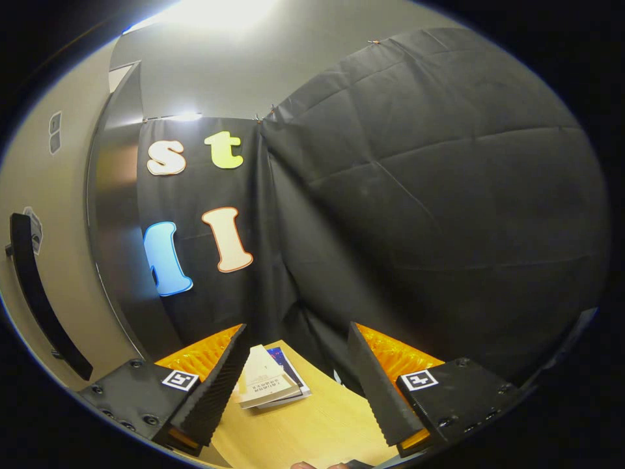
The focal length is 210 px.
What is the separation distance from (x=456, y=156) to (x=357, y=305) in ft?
2.179

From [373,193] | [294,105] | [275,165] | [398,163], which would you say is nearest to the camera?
[398,163]

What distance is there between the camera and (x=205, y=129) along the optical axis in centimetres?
91.3

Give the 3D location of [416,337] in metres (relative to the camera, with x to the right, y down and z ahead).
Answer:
(0.374, 0.406, 0.581)

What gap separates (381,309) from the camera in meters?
0.686

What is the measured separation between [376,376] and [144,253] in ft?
1.974

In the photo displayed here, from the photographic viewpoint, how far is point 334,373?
0.892 metres

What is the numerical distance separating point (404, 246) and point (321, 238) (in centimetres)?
37.3

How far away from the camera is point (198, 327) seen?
662 millimetres

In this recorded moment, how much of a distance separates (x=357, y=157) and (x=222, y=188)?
648mm

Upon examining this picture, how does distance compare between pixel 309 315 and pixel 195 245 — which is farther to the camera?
pixel 309 315

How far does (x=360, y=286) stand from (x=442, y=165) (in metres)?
0.546

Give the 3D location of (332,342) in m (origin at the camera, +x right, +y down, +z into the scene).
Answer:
(0.105, 0.590, 0.879)

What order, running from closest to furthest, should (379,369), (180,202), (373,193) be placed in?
(379,369)
(373,193)
(180,202)

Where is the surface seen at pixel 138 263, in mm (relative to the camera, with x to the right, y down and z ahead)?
(-417, 77, 367)

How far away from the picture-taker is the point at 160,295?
557 mm

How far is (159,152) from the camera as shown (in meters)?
0.685

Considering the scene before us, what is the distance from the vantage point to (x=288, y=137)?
942 mm

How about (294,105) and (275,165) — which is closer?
(294,105)

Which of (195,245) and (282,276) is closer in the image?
(195,245)

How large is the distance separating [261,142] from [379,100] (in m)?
0.834

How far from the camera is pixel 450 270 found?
0.470 meters

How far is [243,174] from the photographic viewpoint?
1021 mm
